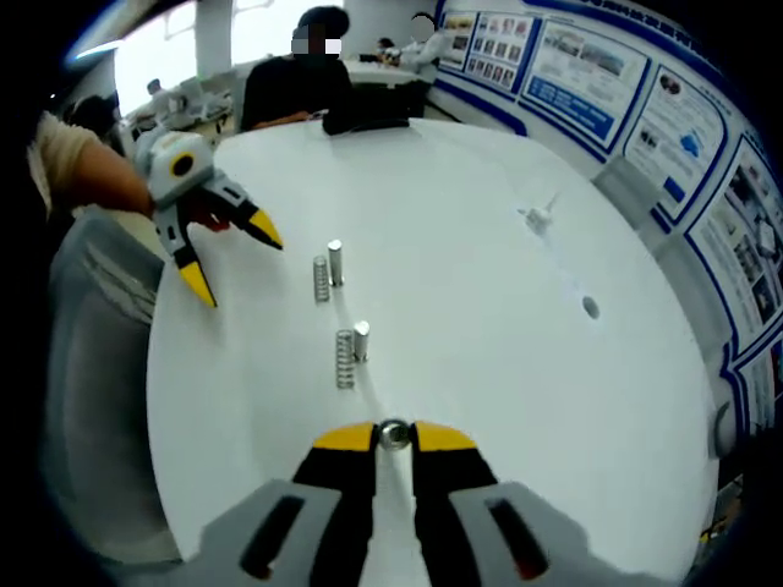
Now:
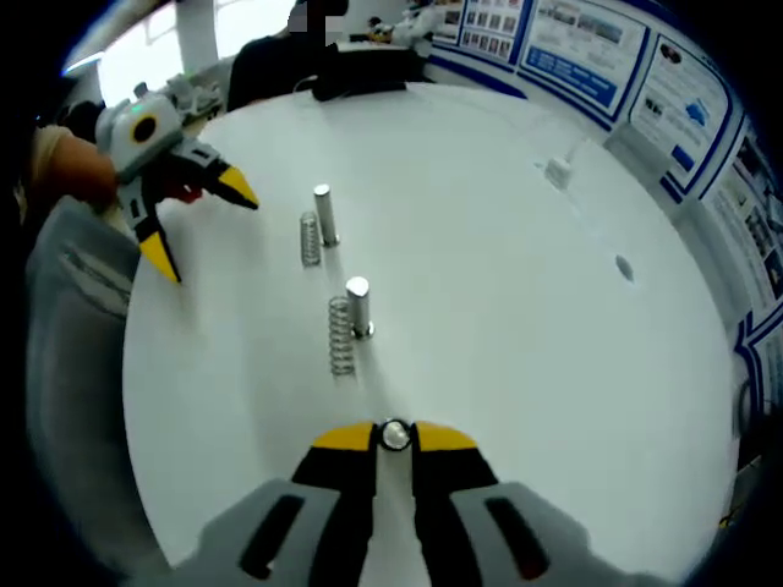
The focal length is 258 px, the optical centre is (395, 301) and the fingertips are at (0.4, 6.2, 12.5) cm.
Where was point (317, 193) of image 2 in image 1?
[331, 248]
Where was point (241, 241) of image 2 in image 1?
[263, 273]
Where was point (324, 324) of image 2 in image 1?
[332, 350]
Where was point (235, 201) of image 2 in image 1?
[262, 240]
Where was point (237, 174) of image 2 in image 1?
[265, 217]
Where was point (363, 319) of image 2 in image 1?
[362, 349]
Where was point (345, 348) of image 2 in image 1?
[348, 368]
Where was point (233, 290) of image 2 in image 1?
[257, 315]
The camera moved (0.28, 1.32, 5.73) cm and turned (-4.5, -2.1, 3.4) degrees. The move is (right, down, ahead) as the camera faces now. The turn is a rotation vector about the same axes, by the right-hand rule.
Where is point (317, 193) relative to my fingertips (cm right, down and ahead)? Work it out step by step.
In image 1: (331, 248)
Lens distortion: too large to triangulate
Depth ≈ 16.3 cm
Right of the camera ≈ -5.5 cm
Down from the camera ≈ -7.5 cm
From the fingertips = (right, down, depth) - fingertips = (-5.5, -7.5, 16.3) - (0.4, 6.2, 12.5) = (-5.9, -13.7, 3.8) cm
Would closing now pinch that exact spot? no
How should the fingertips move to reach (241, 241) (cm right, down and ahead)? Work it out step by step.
In image 1: (263, 273)
Lens distortion: too large to triangulate
Depth ≈ 21.1 cm
Right of the camera ≈ -14.8 cm
Down from the camera ≈ -5.8 cm
From the fingertips = (right, down, depth) - fingertips = (-14.8, -5.8, 21.1) - (0.4, 6.2, 12.5) = (-15.2, -12.0, 8.6) cm
Would closing now pinch that exact spot? no
